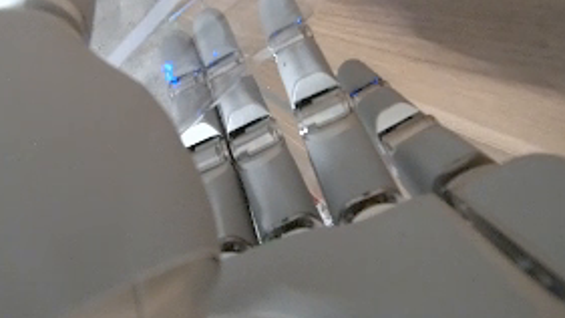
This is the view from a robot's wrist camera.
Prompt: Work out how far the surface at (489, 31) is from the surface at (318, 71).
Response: about 8.2 cm

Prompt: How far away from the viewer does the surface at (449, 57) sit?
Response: about 20.8 cm

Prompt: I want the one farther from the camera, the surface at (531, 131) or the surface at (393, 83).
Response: the surface at (393, 83)

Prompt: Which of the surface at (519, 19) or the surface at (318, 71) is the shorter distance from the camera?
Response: the surface at (318, 71)

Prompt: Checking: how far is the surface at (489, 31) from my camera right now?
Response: about 17.7 cm

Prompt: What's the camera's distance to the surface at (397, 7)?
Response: about 21.0 cm

